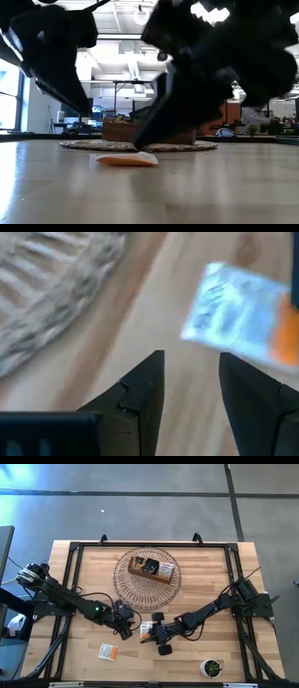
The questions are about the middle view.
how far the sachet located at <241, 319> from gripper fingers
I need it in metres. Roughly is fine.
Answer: It measures 0.08 m.
